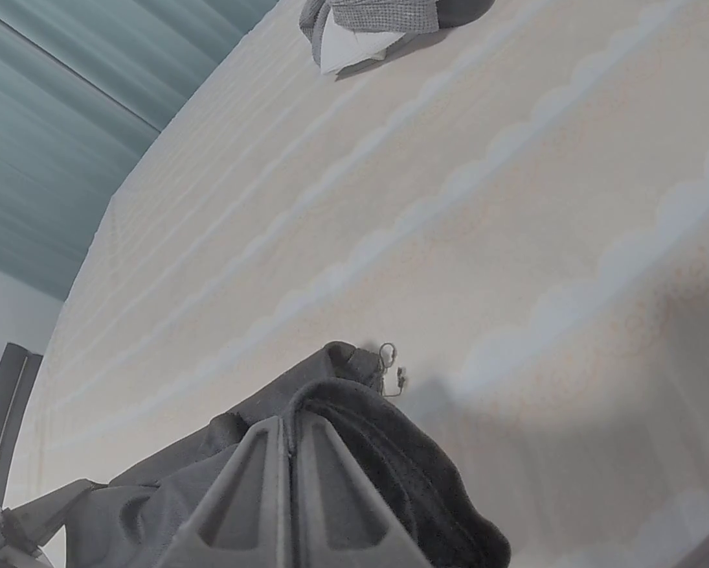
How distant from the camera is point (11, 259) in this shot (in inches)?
57.55

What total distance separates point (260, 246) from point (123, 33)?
1.429 m

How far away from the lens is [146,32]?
0.935 meters

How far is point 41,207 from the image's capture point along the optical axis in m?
1.317

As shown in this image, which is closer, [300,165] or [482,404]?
[482,404]

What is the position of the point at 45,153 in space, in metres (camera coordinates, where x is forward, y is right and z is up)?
(1.123, -1.494, 0.621)

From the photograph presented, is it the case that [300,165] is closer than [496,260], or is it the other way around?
[496,260]

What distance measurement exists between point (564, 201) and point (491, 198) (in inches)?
1.23

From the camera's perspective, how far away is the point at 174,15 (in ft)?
3.058

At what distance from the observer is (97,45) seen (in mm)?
893

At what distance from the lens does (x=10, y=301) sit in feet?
4.990

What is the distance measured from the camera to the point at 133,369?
287 mm

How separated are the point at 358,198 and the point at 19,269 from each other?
2.576 m

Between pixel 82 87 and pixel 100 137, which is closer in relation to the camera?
pixel 82 87

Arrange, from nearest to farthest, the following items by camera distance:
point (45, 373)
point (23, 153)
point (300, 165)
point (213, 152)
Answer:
point (300, 165) < point (213, 152) < point (45, 373) < point (23, 153)

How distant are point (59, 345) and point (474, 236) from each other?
89.8 centimetres

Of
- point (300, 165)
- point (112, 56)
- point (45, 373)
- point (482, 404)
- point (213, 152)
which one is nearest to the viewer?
point (482, 404)

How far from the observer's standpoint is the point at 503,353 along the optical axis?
116 mm

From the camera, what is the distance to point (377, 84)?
0.235 metres

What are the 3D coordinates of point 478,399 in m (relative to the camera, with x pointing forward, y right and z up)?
(0.115, 0.044, -0.040)

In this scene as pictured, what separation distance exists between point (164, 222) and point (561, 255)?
472mm

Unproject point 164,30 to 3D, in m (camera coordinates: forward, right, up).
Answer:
(0.960, -0.713, 1.002)

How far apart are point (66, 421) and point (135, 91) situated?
1.376 metres
